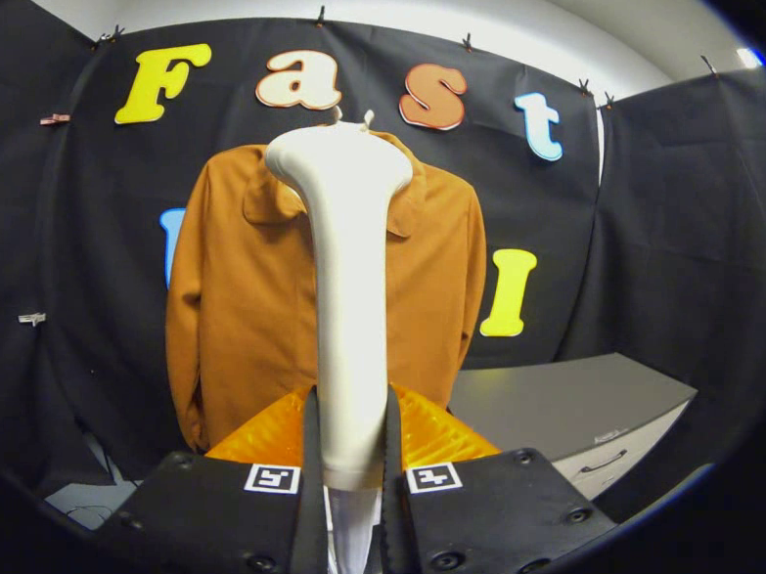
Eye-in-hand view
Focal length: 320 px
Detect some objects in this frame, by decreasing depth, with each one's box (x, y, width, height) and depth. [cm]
yellow letter: [480, 248, 57, 88], 90.6 cm
blue letter: [515, 93, 48, 68], 85.8 cm
orange letter: [399, 64, 69, 66], 83.1 cm
yellow letter: [255, 50, 87, 60], 79.4 cm
yellow letter: [115, 43, 96, 81], 70.8 cm
brown jacket: [165, 132, 321, 318], 40.0 cm

